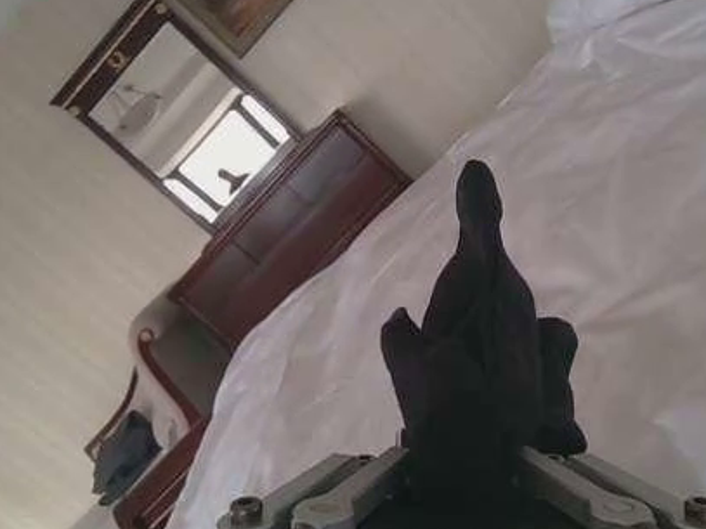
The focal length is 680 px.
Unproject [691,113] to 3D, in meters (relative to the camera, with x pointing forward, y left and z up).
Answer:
(0.582, -0.301, 0.135)

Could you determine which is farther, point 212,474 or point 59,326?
point 59,326

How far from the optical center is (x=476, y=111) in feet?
11.174

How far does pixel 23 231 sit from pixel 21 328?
20.77 inches

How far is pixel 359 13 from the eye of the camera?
3.342m

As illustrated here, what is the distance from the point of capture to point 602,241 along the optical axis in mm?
536

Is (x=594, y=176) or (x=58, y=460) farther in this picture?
(x=58, y=460)

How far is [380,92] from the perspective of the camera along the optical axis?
3425mm

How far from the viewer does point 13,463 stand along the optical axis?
3926mm

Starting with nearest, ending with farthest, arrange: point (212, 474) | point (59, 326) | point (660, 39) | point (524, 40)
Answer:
point (660, 39)
point (212, 474)
point (524, 40)
point (59, 326)

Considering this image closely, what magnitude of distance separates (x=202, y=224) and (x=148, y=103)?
63.7 cm

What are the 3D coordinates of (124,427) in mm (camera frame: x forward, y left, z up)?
(3371, 1099, -793)

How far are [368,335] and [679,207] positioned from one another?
46.6 cm

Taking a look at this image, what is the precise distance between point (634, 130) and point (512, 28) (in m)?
2.924

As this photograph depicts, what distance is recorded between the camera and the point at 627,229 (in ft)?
1.705

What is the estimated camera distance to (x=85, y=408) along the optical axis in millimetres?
3845

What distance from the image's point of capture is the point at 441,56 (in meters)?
3.376
